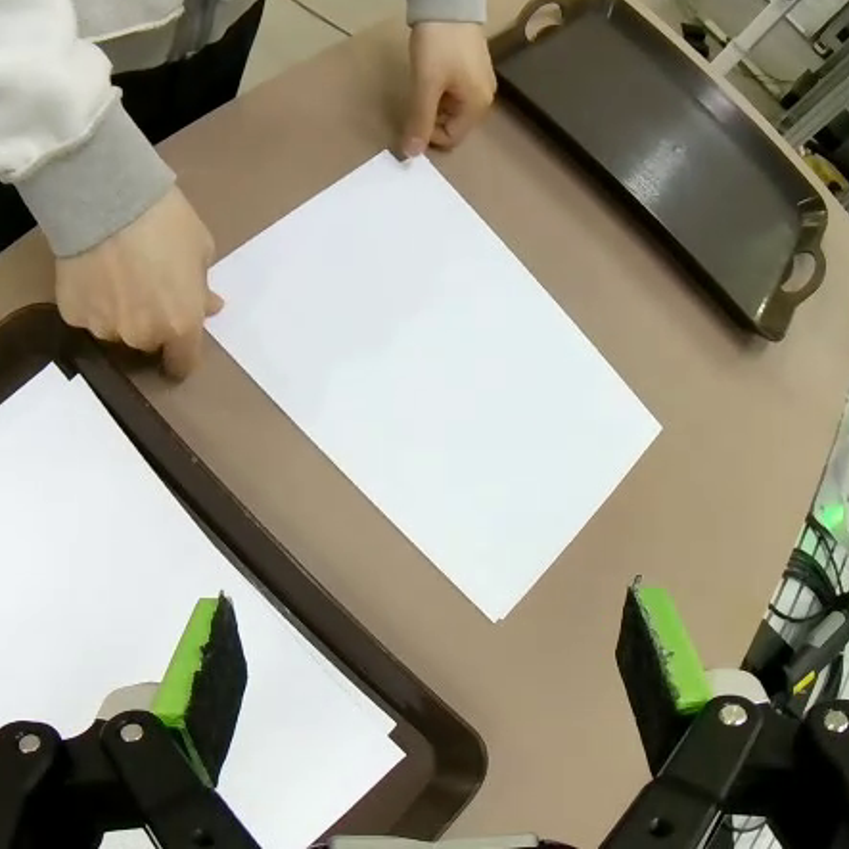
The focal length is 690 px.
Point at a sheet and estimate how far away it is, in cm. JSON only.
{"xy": [382, 313], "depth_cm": 47.5}
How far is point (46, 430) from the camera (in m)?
0.364
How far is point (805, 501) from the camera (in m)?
0.571
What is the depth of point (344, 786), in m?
0.354
